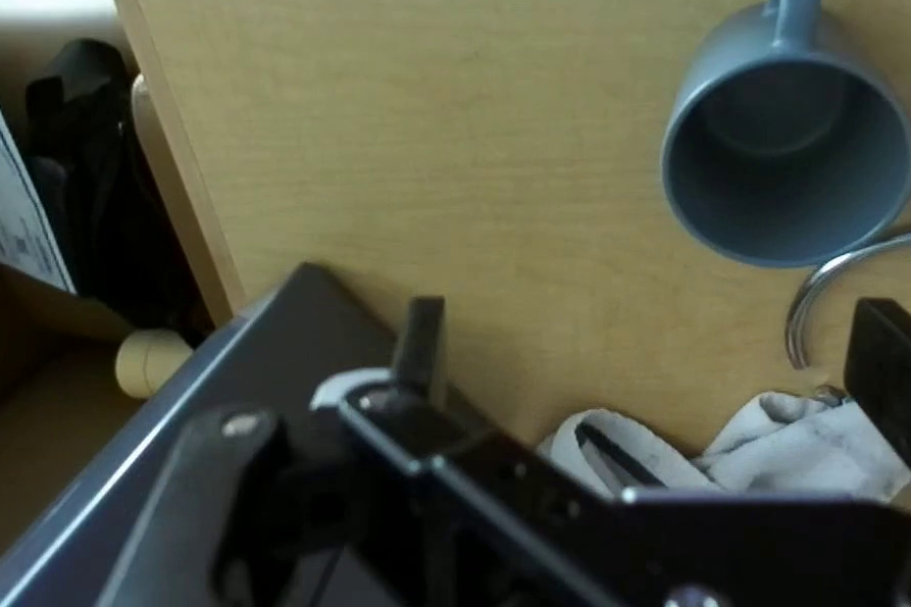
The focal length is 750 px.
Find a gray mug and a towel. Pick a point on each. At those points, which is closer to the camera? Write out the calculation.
Gray mug: at (791, 149), depth ≈ 35.6 cm
Towel: at (800, 445), depth ≈ 43.5 cm
Compare the depths: 35.6 < 43.5
Answer: gray mug
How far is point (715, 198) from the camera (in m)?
0.32
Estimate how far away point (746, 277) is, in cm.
40.5
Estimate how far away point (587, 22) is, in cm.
34.9
